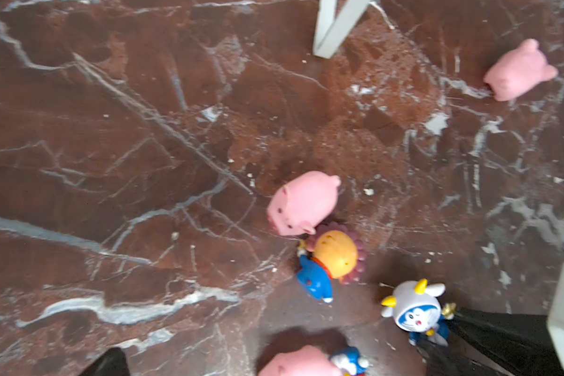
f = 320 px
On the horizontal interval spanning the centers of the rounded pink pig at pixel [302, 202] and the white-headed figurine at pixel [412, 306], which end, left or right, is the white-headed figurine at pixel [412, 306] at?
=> right
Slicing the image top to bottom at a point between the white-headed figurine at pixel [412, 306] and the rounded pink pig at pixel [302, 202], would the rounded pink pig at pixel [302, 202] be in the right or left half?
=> left
